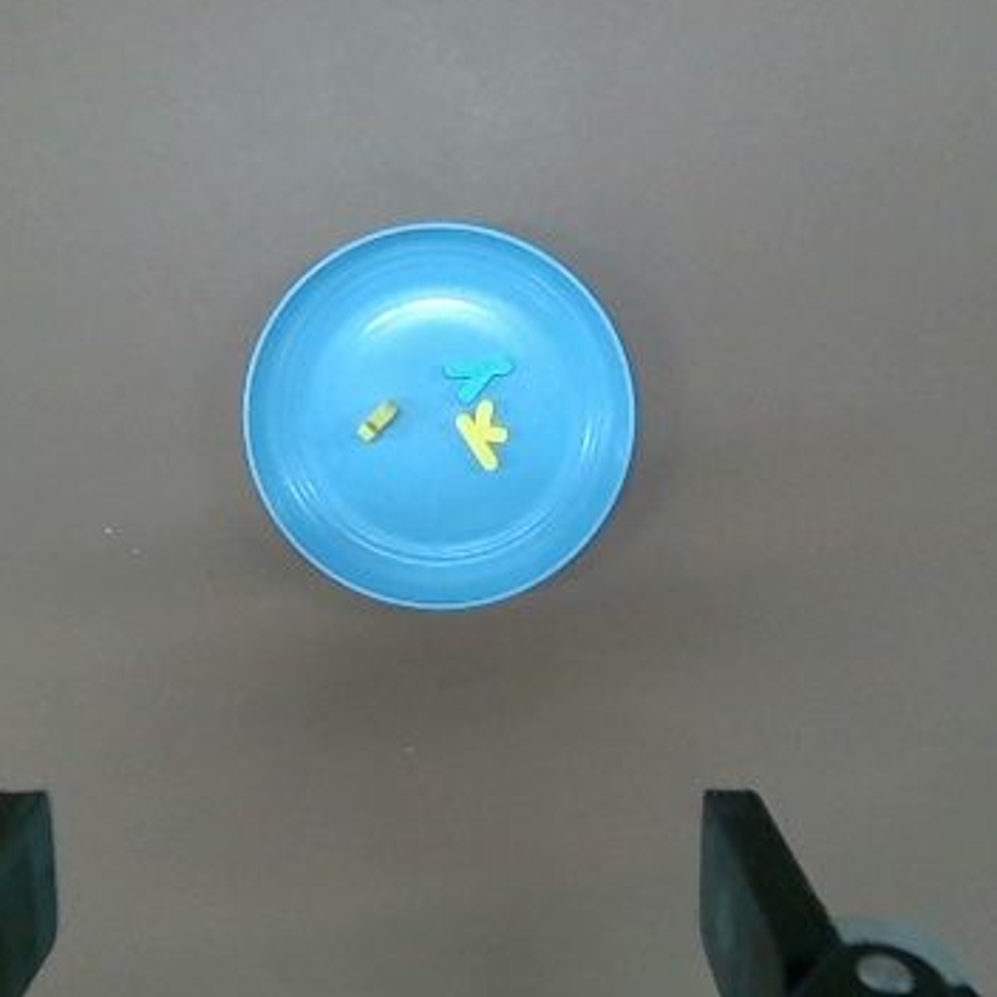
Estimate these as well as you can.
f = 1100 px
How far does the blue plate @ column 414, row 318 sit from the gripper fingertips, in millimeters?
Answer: I'd put it at 415 mm.
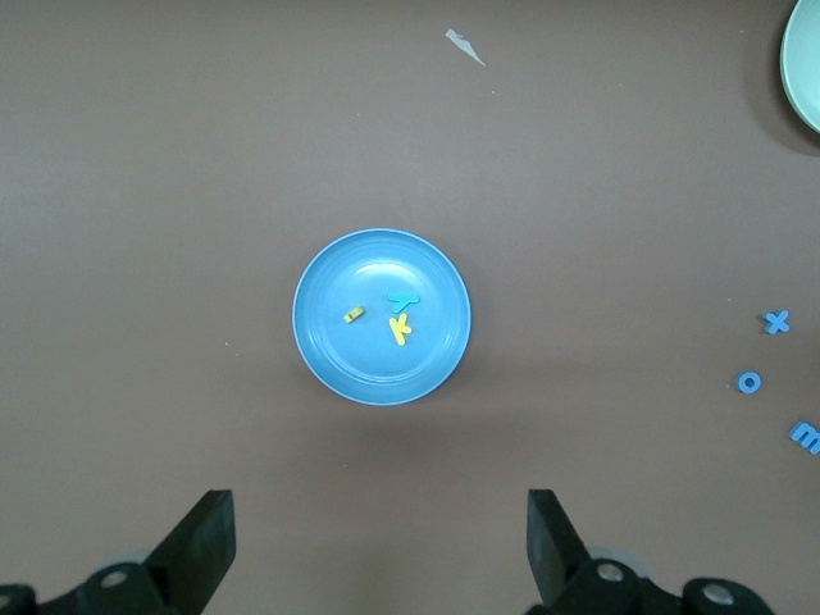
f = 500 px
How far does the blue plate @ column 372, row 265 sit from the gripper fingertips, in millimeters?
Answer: I'd put it at 414 mm.
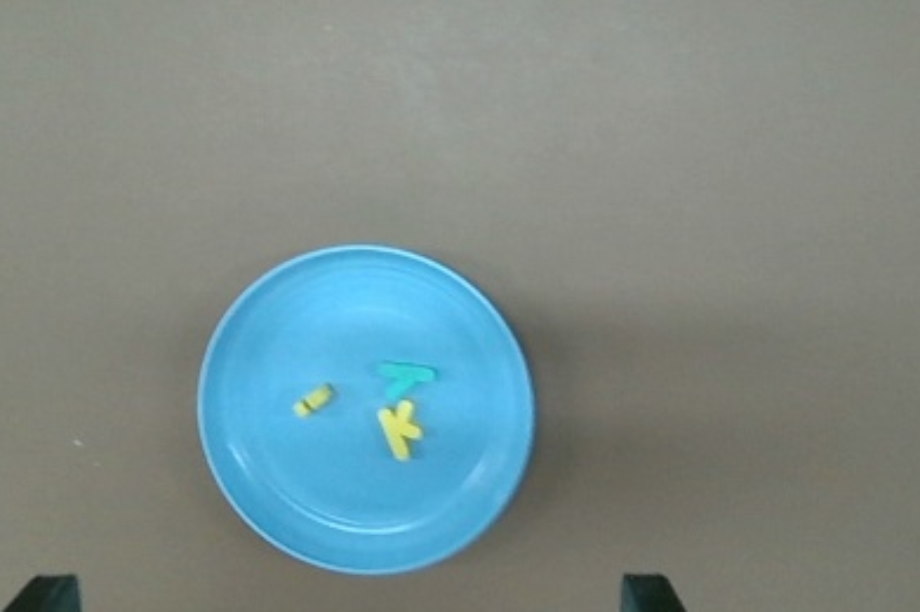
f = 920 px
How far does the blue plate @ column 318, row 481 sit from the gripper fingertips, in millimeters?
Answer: I'd put it at 402 mm.
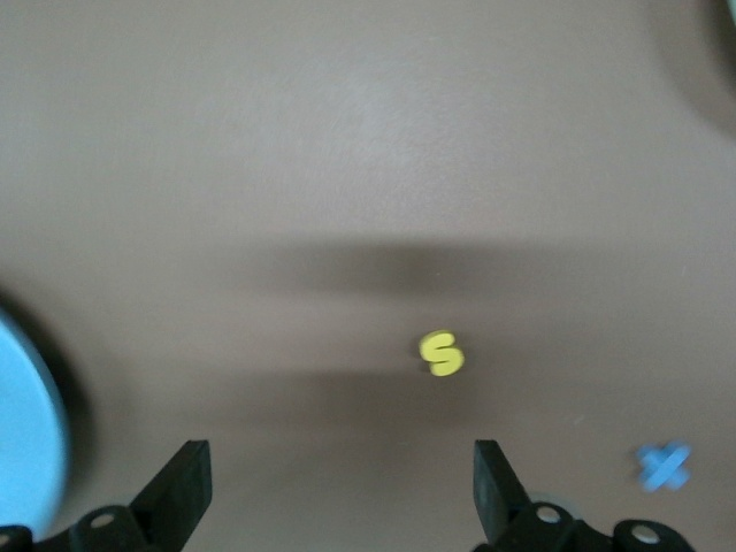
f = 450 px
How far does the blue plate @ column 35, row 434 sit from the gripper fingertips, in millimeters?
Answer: I'd put it at 214 mm.
